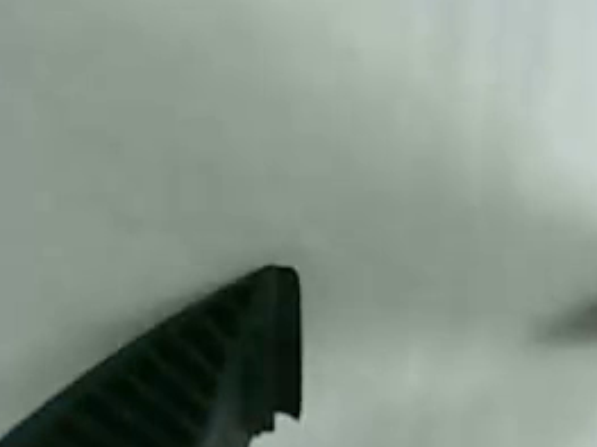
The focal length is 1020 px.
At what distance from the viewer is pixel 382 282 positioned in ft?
0.40

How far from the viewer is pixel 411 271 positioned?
121 millimetres

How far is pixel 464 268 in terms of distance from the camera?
0.12 meters

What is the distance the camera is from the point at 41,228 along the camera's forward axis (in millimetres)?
117

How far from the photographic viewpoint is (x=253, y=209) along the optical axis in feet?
0.39

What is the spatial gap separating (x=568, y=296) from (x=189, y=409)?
48 mm

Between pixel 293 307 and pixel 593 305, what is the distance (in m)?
0.04

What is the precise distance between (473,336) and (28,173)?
55 mm

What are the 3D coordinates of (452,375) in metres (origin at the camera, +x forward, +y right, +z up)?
(0.125, 0.019, -0.018)

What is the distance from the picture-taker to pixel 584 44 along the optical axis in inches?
4.48

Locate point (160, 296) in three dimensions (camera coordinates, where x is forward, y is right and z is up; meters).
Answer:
(0.120, -0.016, -0.008)

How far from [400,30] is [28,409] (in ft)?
0.20

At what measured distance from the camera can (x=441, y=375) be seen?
0.12 metres

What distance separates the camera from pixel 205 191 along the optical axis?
0.383ft

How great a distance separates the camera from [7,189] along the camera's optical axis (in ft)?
0.38

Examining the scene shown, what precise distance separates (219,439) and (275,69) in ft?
0.13

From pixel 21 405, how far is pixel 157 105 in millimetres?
39

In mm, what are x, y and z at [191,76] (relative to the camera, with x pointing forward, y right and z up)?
(113, -12, 16)
